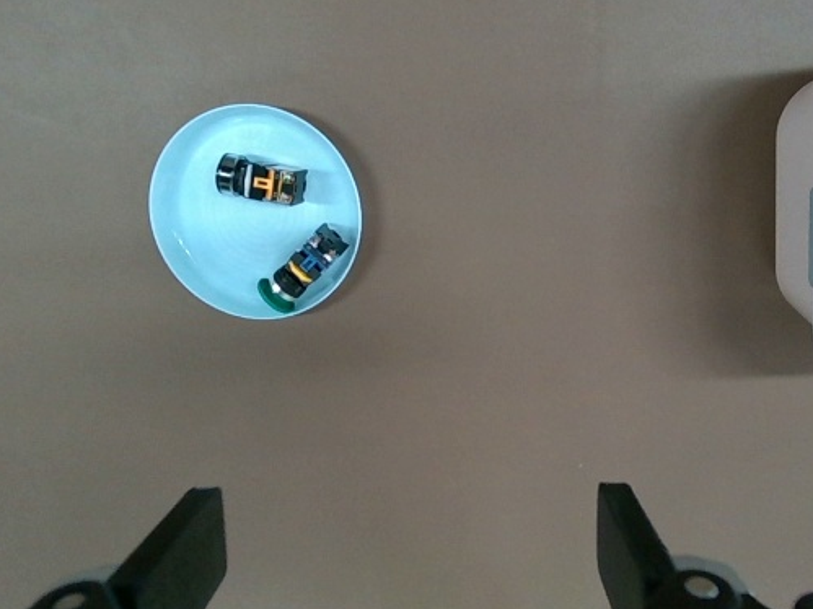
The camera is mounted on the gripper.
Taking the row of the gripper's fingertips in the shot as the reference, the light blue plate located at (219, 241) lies above it.
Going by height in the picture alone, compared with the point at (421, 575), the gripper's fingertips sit higher.
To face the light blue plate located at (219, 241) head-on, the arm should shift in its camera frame up.
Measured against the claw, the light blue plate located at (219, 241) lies left.
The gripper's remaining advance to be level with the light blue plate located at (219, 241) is 15.8 inches.
